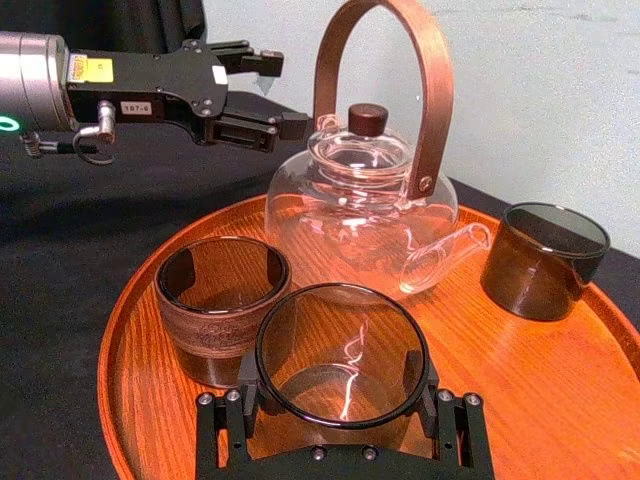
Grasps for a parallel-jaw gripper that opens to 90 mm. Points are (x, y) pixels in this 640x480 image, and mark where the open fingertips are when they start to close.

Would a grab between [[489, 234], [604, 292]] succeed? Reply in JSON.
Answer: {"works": true}

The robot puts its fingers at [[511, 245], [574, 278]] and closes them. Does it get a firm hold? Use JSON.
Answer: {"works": false, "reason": "too_narrow"}

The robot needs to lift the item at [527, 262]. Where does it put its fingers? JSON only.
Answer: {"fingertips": [[479, 239], [609, 283]]}

